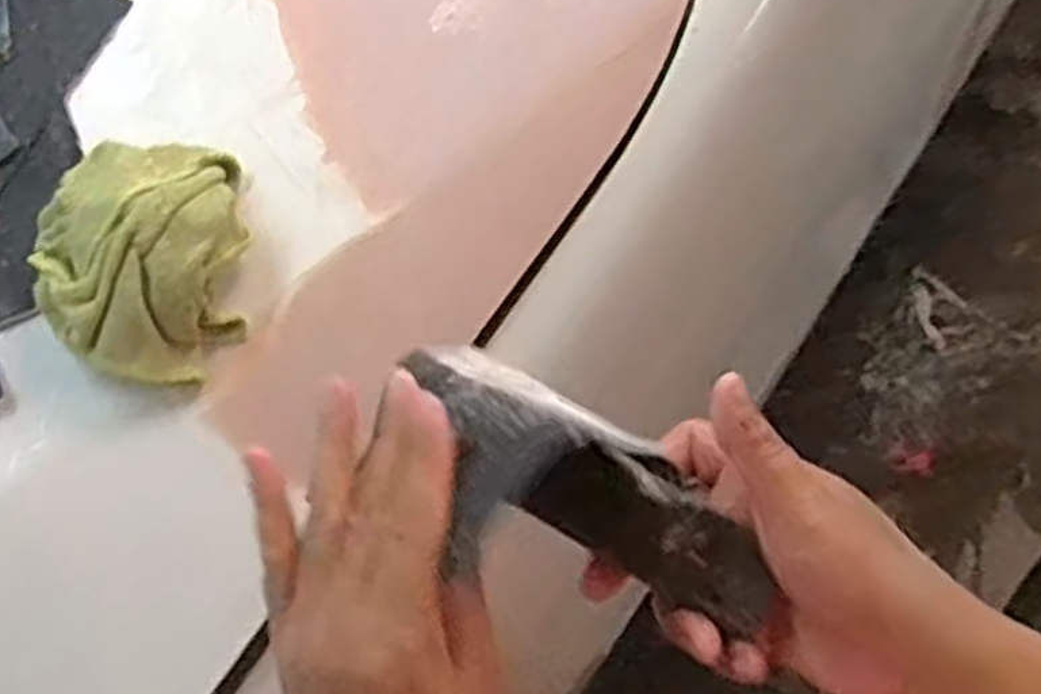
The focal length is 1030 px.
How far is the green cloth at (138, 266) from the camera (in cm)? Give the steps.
Edge pixels: (141, 145), (141, 388)
True span ≈ 12.2 cm
Span in pixels = 388 − 145 = 243 px
Distance = focal length × true span / span in pixels = 1030 × 12.2 / 243 = 51.7 cm
